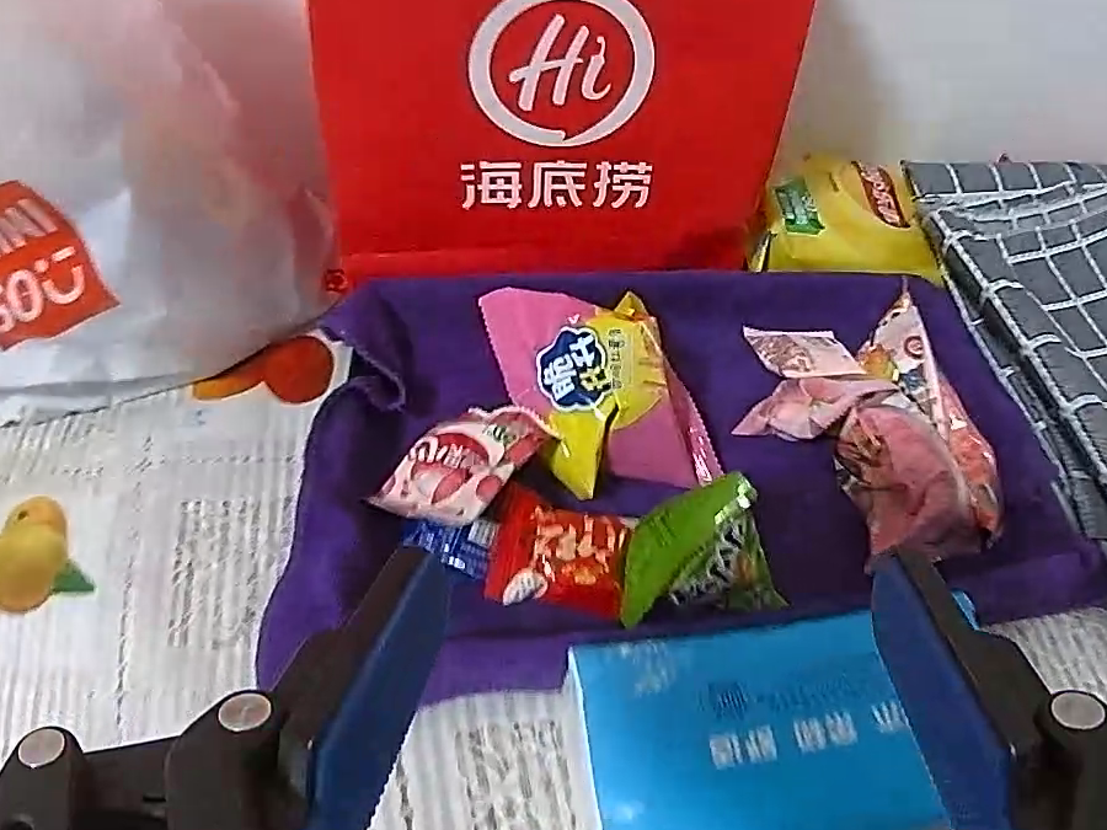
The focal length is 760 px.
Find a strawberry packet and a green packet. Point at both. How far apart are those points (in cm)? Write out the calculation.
Strawberry packet: at (454, 465), depth ≈ 30.5 cm
Green packet: at (694, 557), depth ≈ 26.9 cm
Difference in the image plane ≈ 10.2 cm
Depth difference = 30.5 - 26.9 = 3.6 cm
Distance = √(difference in the image plane² + depth difference²) = √(10.2² + 3.6²) = 10.8 cm
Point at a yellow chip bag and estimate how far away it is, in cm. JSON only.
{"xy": [835, 225], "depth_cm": 45.6}
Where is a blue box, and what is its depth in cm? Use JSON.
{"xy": [761, 754], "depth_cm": 21.4}
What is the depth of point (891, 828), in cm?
20.3
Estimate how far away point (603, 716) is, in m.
0.219
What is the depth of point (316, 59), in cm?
28.7
